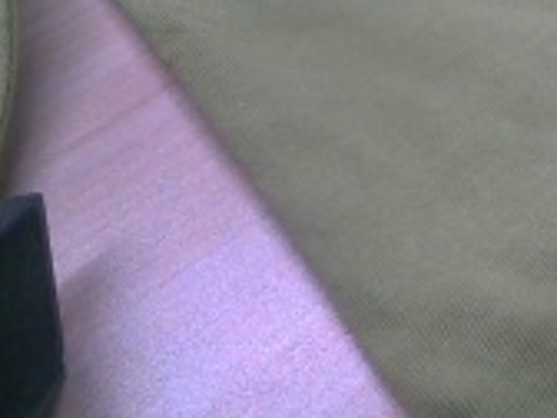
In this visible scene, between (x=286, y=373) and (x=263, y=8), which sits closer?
(x=286, y=373)

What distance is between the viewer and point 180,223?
107mm

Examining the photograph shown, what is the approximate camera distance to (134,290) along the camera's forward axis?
103 mm

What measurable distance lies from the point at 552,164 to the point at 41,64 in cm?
8.3

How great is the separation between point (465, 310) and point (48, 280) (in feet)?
0.18

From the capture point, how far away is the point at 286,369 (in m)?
0.10

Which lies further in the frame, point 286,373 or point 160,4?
point 160,4

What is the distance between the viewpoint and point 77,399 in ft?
0.32

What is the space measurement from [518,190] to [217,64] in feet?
0.17

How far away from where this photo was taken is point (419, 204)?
0.10m

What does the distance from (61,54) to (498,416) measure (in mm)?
88

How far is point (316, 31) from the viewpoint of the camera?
11.8 centimetres

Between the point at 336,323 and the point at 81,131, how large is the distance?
0.164 ft

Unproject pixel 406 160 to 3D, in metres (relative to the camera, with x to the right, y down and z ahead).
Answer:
(0.020, -0.007, 0.108)

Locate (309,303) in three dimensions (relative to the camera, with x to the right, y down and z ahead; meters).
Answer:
(0.005, 0.013, 0.101)

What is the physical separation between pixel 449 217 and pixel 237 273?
3.2cm

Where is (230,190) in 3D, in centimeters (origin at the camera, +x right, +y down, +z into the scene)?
(-0.7, -0.3, 10.8)

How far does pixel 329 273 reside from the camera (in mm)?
102

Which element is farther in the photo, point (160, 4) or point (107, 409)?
point (160, 4)

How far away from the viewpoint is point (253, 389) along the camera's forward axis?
0.316ft

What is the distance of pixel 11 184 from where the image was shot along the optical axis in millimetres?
111
